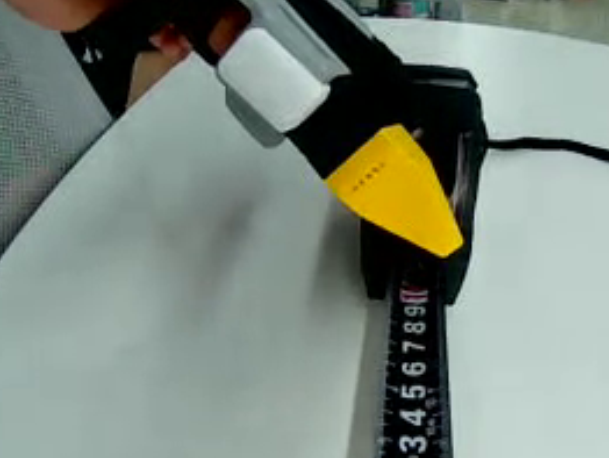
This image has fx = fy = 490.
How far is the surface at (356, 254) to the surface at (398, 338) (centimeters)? About 7.8 cm.
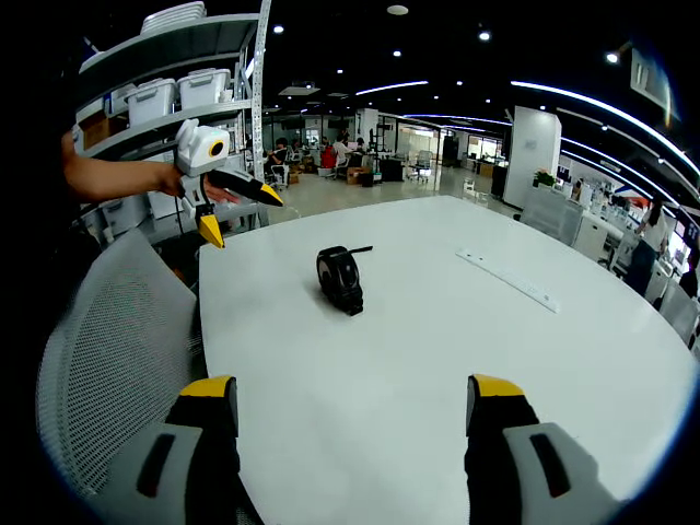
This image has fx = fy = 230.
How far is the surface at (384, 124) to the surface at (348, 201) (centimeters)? About 350.1 cm.
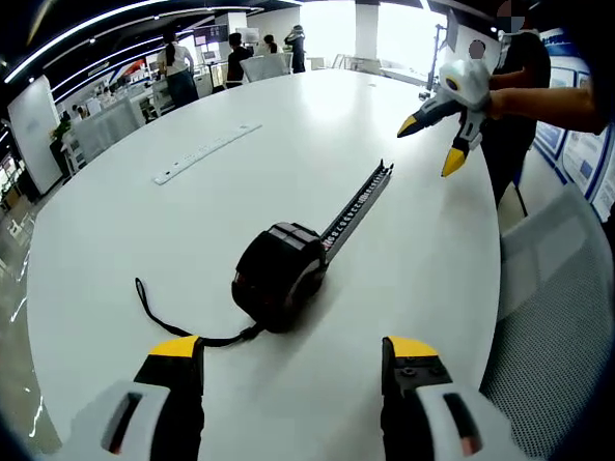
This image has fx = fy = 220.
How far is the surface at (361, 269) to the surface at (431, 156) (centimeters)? About 37.3 cm.
